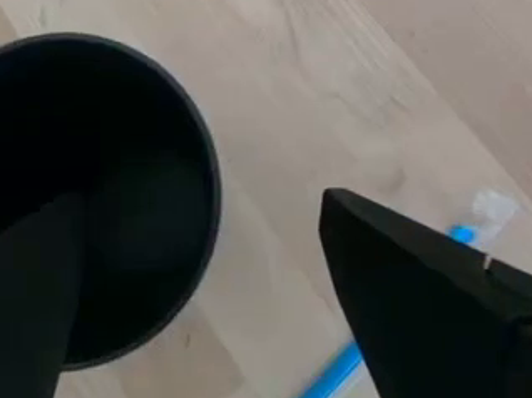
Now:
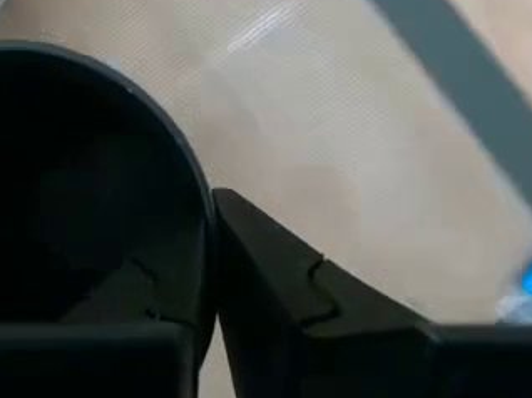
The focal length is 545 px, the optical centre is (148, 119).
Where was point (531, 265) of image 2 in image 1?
out of view
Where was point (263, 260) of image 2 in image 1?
on the gripper
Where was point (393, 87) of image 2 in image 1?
out of view
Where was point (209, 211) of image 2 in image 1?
on the gripper
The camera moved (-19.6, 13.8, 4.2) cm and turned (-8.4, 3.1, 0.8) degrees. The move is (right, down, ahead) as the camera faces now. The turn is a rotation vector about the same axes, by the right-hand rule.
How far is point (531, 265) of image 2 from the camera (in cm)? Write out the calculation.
Same point in image 1: out of view, so can't triangulate
Estimated depth ≈ 20.8 cm
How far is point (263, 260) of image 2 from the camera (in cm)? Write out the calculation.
Same point in image 1: it moves with the camera, so can't triangulate
Estimated depth ≈ 7.3 cm
